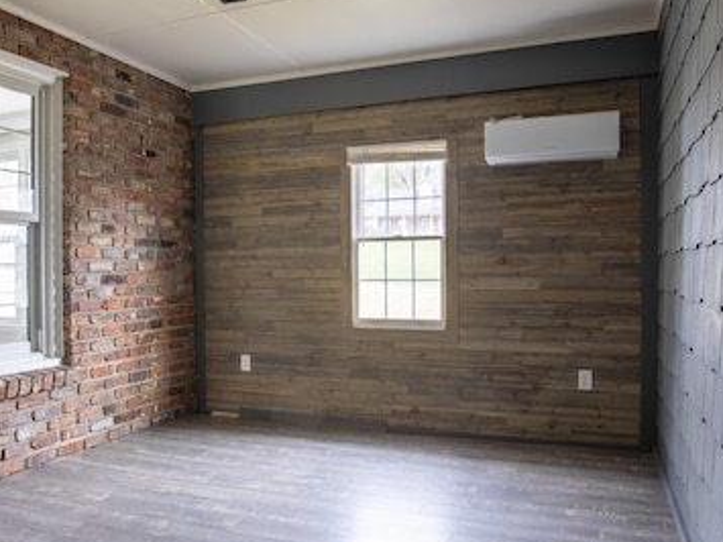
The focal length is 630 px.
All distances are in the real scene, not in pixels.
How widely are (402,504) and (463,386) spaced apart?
55.7 inches

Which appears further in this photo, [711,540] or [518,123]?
[518,123]

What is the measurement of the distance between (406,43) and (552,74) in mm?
941

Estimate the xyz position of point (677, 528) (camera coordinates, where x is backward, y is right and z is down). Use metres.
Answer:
(-2.74, 1.33, 1.10)

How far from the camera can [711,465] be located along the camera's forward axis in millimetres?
2126

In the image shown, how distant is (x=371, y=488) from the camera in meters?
3.24

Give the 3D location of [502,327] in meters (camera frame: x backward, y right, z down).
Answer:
(-4.23, 0.92, 0.37)

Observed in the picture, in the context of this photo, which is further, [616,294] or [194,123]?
[194,123]

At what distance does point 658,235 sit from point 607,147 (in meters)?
0.59

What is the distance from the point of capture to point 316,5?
352 cm

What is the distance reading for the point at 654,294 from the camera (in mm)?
3910

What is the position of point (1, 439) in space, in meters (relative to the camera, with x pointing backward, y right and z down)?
(-3.30, -1.97, 0.92)

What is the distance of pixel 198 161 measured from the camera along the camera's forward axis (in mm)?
4959

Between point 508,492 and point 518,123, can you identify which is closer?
point 508,492

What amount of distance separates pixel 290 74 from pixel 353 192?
39.2 inches

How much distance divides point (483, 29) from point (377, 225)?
4.77ft

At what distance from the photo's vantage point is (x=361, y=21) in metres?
3.77

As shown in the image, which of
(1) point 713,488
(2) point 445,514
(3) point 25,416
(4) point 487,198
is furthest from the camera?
(4) point 487,198

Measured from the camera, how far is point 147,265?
4486 millimetres

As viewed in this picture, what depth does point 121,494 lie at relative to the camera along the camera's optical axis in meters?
3.10

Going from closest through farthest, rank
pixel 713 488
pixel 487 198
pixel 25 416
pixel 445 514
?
pixel 713 488, pixel 445 514, pixel 25 416, pixel 487 198

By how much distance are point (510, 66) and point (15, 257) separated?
3287 mm

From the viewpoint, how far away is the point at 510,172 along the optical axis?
4210 mm
